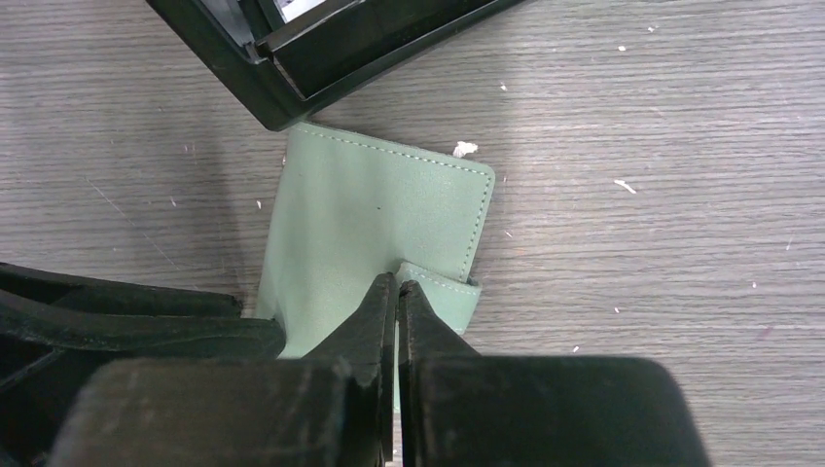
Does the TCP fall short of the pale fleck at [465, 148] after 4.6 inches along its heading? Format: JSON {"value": false}
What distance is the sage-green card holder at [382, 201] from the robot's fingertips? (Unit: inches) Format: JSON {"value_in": 1.3}
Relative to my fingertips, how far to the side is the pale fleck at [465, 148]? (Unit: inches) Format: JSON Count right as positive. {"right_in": 1.0}
